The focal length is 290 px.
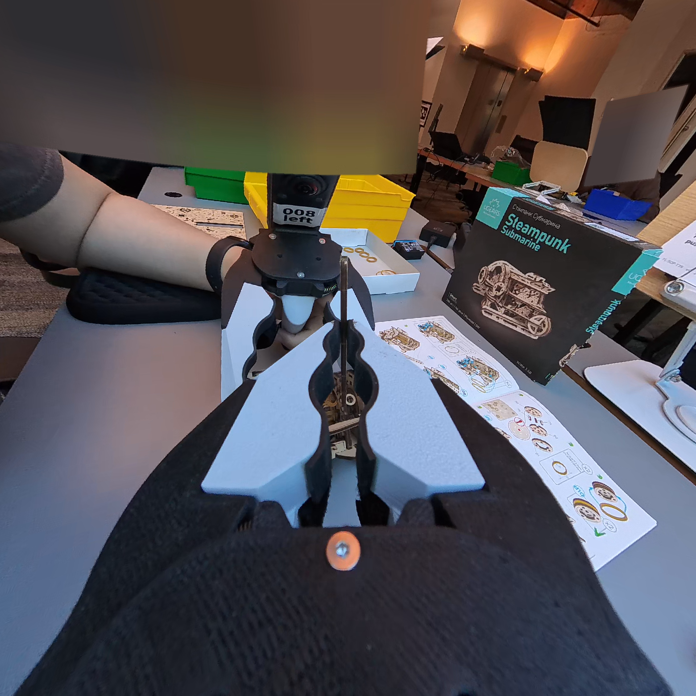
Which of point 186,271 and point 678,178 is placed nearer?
point 186,271

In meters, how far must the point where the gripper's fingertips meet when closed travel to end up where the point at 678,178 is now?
2.998

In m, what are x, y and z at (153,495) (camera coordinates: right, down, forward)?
(-0.042, 0.032, 0.063)

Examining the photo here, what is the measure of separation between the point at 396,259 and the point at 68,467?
0.488 m

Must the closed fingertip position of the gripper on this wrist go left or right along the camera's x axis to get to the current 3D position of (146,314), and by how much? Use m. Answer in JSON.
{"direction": "left", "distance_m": 0.216}

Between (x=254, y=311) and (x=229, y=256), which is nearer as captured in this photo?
(x=254, y=311)

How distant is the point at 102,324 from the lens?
0.309m

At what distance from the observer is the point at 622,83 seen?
3.565 metres

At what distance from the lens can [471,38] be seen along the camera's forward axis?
4982mm

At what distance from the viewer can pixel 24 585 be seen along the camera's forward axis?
0.155 metres

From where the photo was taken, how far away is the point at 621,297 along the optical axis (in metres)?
0.275

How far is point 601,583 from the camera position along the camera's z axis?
8.09 inches

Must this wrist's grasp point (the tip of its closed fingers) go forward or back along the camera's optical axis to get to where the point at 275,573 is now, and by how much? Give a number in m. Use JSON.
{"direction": "back", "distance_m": 0.106}

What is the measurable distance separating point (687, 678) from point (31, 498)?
41.7 centimetres

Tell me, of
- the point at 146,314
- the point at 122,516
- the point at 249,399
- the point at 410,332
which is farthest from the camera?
the point at 410,332

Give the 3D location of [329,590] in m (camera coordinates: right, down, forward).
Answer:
(-0.003, 0.038, 0.046)

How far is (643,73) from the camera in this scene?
11.111ft

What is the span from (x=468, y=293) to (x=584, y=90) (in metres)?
7.088

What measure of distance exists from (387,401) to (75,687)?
73mm

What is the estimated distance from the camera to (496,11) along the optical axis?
4.809 m

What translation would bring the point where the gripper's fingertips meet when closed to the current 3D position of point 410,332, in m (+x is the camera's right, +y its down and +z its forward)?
(0.087, -0.007, 0.244)

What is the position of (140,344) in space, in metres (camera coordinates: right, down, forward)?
(-0.211, -0.004, 0.297)

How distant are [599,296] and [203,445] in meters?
0.364

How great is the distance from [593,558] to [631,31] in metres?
5.952

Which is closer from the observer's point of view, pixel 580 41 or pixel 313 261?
pixel 313 261

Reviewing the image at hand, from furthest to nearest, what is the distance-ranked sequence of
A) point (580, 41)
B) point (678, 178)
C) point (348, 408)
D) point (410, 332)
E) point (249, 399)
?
point (580, 41) > point (678, 178) > point (410, 332) > point (348, 408) > point (249, 399)

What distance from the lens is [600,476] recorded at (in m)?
0.273
